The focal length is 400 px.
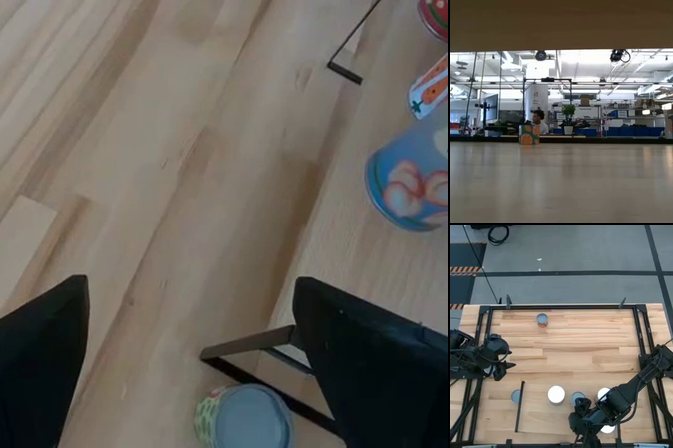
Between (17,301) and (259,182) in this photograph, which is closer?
(17,301)

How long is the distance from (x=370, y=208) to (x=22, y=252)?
0.297 m

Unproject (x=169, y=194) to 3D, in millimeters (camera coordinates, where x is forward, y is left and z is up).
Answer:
(420, 58, 31)

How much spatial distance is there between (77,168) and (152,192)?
0.081 m

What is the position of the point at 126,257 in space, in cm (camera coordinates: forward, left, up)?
(38.4, 9.6, -3.2)

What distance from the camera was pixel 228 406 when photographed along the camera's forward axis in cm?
26.9

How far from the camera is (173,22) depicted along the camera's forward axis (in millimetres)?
503

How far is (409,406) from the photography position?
0.231 feet

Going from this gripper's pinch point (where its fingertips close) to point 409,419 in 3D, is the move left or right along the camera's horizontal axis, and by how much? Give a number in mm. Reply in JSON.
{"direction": "right", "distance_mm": 37}

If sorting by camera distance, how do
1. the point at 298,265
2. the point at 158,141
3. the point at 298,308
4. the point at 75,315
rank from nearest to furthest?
1. the point at 75,315
2. the point at 298,308
3. the point at 298,265
4. the point at 158,141

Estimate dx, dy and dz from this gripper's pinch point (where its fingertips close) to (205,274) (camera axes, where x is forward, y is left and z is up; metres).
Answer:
(0.294, 0.012, -0.030)

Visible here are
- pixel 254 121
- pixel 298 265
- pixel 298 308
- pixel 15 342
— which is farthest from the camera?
pixel 254 121

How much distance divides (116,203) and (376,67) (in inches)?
10.20

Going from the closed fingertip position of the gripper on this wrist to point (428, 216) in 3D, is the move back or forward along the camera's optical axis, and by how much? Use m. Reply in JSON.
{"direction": "forward", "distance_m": 0.167}

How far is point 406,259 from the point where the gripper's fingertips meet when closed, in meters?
0.225

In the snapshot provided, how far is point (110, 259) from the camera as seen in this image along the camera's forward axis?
1.240ft

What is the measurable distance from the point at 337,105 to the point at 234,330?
31.5 cm

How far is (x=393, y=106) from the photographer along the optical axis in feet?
1.113

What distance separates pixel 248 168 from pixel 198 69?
140 millimetres

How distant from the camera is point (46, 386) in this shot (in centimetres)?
7.1

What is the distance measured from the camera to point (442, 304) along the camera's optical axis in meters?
0.291

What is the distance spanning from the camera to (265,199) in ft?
1.486

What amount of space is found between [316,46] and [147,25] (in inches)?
8.90

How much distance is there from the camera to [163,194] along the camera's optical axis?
417 millimetres

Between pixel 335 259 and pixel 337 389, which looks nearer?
pixel 337 389

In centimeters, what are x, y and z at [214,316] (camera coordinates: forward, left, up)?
(39.2, 1.0, -9.0)

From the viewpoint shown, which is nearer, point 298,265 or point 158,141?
point 298,265
